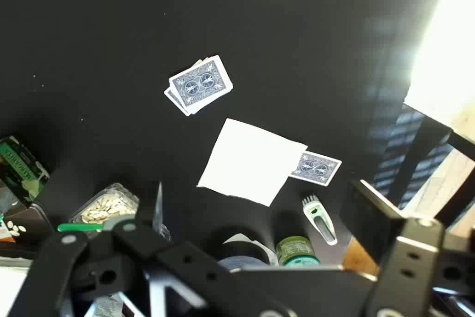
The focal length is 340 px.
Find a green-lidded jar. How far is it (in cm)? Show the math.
Position in the image: (296, 254)
Endpoints: (277, 253), (313, 249)
Apparent size = sqrt((313 - 277)^2 + (253 - 249)^2) = 36 px
True size ≈ 7.7 cm
Depth = focal length * true size / apparent size = 340 * 7.7 / 36 = 72.7 cm
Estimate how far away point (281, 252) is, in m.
0.743
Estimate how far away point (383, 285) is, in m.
0.079
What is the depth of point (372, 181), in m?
0.677
